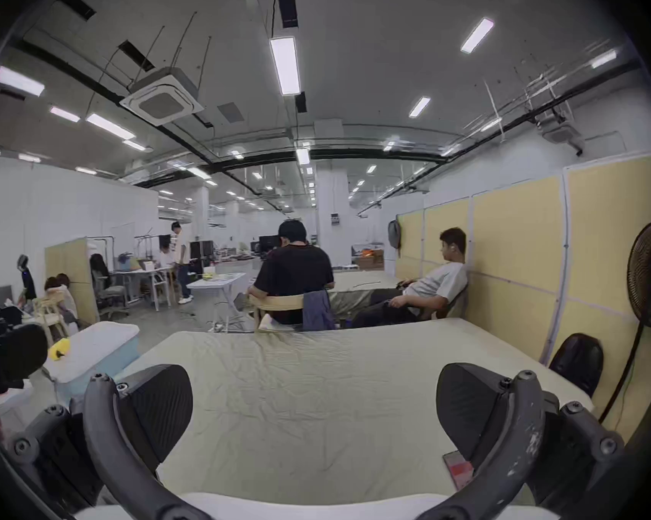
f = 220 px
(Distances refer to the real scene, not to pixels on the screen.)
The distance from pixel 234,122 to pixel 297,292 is 7.24m.
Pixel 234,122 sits 5.93m from the camera.
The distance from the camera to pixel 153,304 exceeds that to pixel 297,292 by 2.05m.
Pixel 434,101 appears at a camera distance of 4.99m.
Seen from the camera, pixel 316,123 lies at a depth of 6.63m.
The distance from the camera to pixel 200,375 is 0.78m.
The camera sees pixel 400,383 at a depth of 0.75m.
